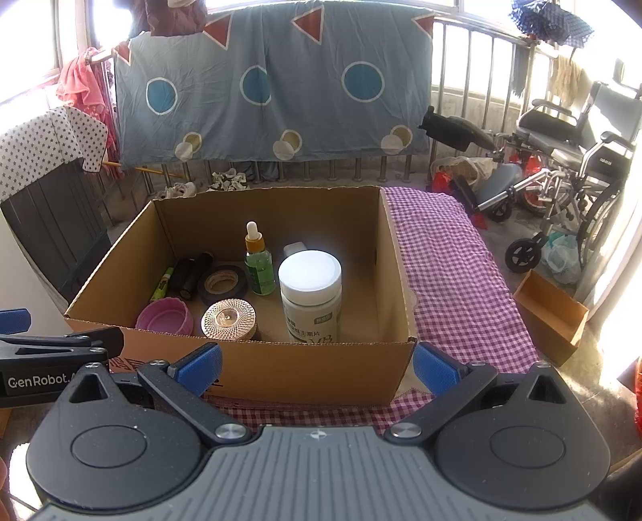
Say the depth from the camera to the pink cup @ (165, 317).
Maybe 33.6 centimetres.
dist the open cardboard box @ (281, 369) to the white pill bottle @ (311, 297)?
~5.8 centimetres
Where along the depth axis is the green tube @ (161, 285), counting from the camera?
The depth is 37.0 centimetres.
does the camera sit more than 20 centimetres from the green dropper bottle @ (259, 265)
Yes
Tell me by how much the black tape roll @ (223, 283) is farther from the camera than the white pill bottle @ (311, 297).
Depth difference is 14.9 centimetres.
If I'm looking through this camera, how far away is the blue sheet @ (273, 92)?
Looks like 123.5 centimetres.
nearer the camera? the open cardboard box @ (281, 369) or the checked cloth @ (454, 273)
The closer one is the open cardboard box.
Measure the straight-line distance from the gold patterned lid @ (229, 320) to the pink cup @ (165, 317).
It's about 11.6 centimetres.
